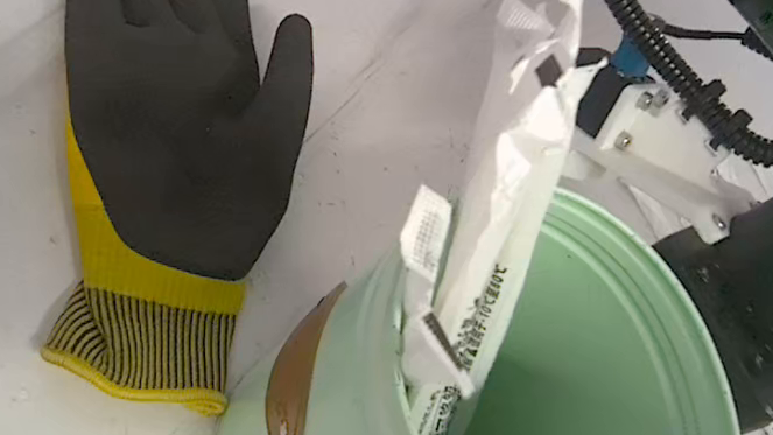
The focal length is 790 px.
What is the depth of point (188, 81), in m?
0.361
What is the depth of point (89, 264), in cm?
31.9
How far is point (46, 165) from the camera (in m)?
0.341
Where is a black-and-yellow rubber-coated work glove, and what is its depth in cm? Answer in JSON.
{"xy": [187, 127], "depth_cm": 35.5}
